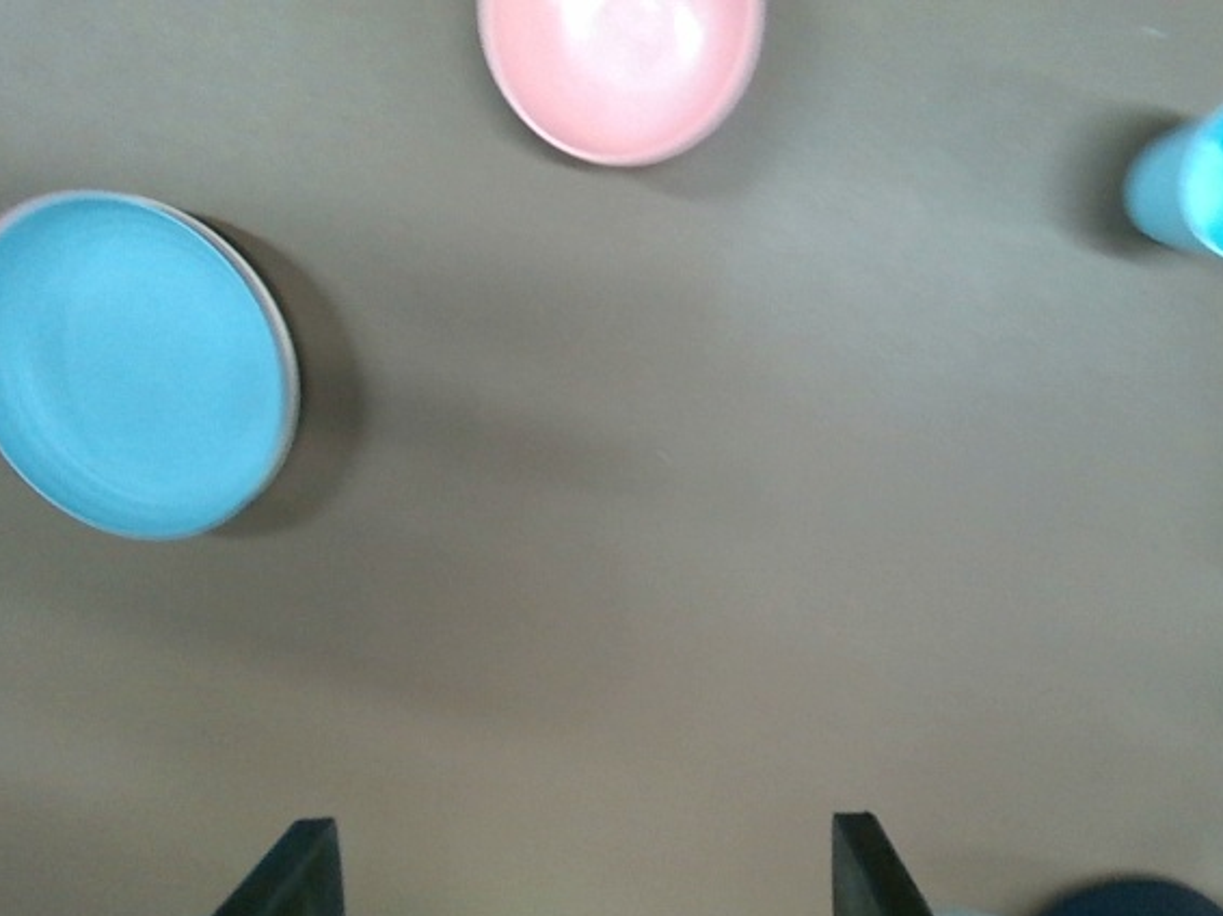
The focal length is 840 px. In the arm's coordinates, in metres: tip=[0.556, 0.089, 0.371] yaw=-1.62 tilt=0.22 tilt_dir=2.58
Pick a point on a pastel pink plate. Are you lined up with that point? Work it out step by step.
Pastel pink plate: pixel (623, 81)
Going straight down, the gripper lands at: (685, 438)
Error right in the image: about -0.034 m
Error up in the image: about 0.200 m
Image right, in the arm's axes = (cos(yaw), sin(yaw)) = (cos(-1.62), sin(-1.62)) = (-0.049, -0.999)
Image up, in the arm's axes = (-sin(yaw), cos(yaw)) = (0.999, -0.049)
Move = error right * image right + error up * image up = -0.034 * (-0.049, -0.999) + 0.200 * (0.999, -0.049) = (0.201, 0.024) m
Goal = tip + move = (0.556, 0.089) + (0.201, 0.024) = (0.757, 0.113) m
Length of the move = sqrt(0.201^2 + 0.024^2) = 0.202 m
Lined up (within 0.02 m)? 0.202 >= 0.02, so no
